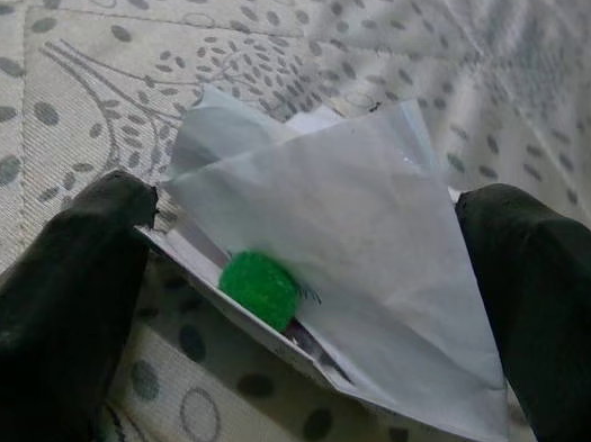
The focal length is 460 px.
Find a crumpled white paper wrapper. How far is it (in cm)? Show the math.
Pixel: (347, 249)
Endpoints: (203, 89), (492, 336)
Apparent size = √((492 − 203)² + (336 − 89)²) = 380 px
True size ≈ 7.3 cm
Depth = focal length × true size ÷ apparent size = 460 × 7.3 ÷ 380 = 8.8 cm
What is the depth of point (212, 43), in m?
0.141
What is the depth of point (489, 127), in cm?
16.7
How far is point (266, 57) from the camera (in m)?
0.145
